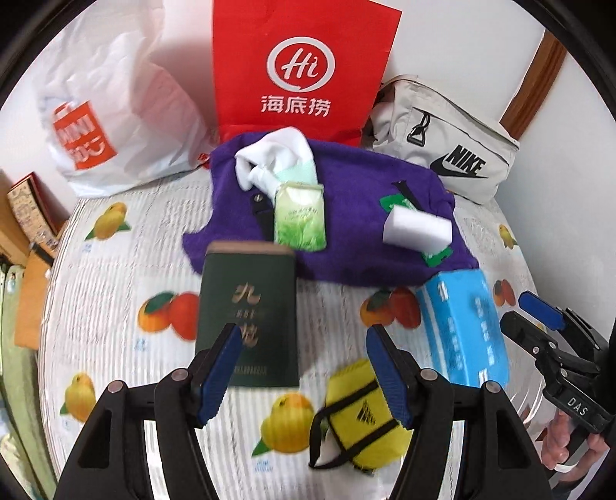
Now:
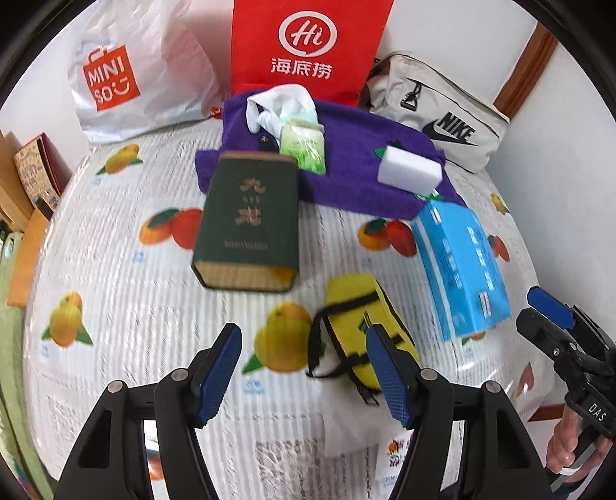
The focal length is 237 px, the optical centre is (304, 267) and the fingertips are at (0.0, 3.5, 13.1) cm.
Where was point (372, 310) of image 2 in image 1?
[371, 398]
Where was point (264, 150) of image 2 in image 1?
[257, 227]
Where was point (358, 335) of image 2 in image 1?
[357, 425]
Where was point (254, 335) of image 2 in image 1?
[260, 424]
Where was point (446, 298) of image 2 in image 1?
[446, 373]
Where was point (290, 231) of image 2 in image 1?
[289, 340]
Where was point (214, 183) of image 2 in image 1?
[206, 279]
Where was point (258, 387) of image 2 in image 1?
[267, 466]
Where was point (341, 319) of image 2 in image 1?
[341, 413]
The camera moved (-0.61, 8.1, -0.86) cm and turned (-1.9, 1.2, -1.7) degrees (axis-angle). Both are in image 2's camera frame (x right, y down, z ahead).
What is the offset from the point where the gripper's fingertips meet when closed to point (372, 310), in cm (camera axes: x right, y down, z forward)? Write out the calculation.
In image 1: (371, 398)
Lens distortion: too large to triangulate
Estimated depth ~ 20.7 cm
Right of the camera ~ 6.2 cm
Down from the camera ~ 4.0 cm
From the fingertips = (right, down, depth) - fingertips = (6.2, 4.0, 20.7) - (0.0, 3.5, 13.1) = (6.2, 0.5, 7.6) cm
Between the fingers? no
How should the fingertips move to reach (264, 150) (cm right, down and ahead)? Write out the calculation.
In image 1: (257, 227)
Lens distortion: too large to triangulate
Estimated depth ~ 28.5 cm
Right of the camera ~ -5.3 cm
Down from the camera ~ -15.6 cm
From the fingertips = (right, down, depth) - fingertips = (-5.3, -15.6, 28.5) - (0.0, 3.5, 13.1) = (-5.3, -19.1, 15.4) cm
Between the fingers? no
